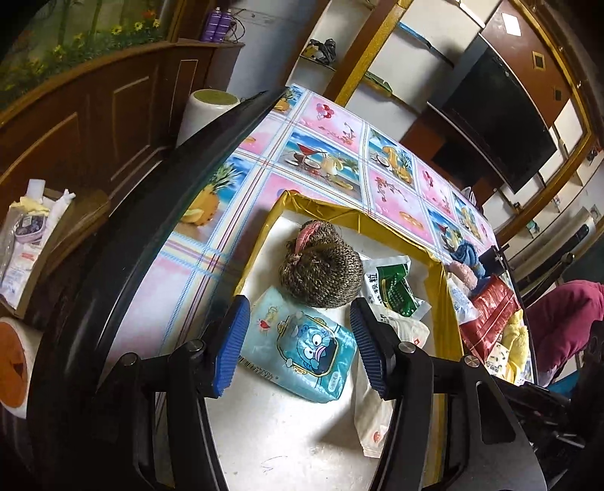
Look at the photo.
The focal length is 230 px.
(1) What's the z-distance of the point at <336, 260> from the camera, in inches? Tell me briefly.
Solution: The distance from the camera to the point at <336, 260> is 6.2 inches.
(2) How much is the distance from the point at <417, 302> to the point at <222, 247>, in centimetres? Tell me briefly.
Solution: distance from the point at <417, 302> to the point at <222, 247> is roughly 17.7 centimetres
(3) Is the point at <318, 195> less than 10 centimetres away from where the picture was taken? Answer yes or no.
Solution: no
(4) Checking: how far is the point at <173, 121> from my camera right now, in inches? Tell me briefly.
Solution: The point at <173, 121> lies at roughly 40.3 inches from the camera.
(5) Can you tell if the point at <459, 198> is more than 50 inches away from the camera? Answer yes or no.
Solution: no
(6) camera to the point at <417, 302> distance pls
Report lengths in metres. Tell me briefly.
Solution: In this image, the depth of the point at <417, 302> is roughly 0.190 metres.
